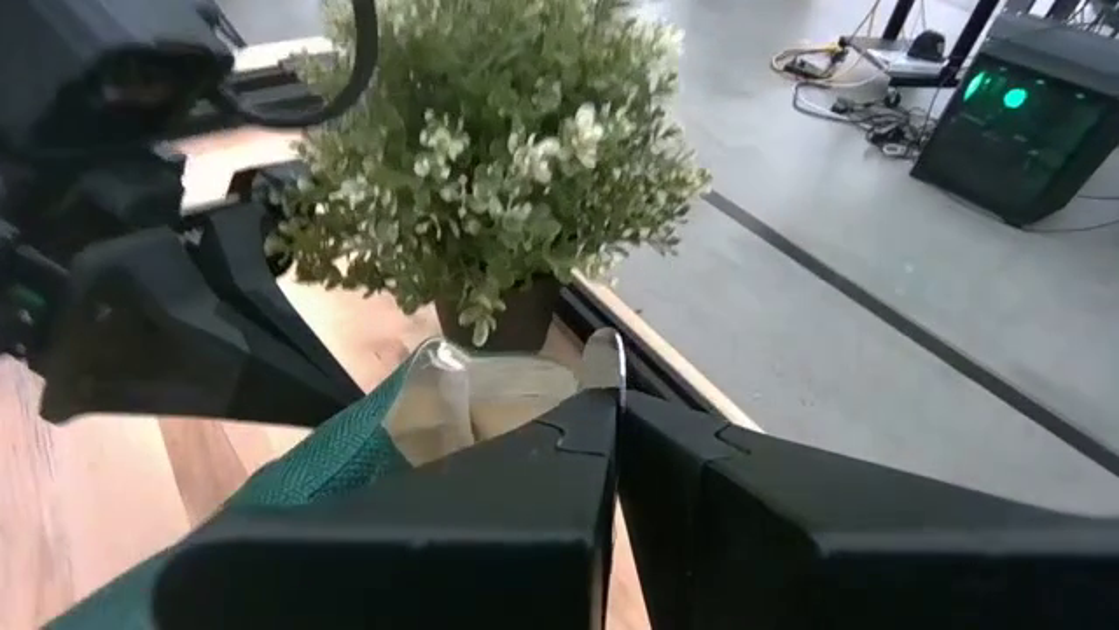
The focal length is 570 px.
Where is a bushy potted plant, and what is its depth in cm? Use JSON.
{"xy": [502, 168], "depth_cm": 20.4}
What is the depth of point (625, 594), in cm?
25.5
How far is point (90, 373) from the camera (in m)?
0.15
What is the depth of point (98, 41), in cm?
13.2
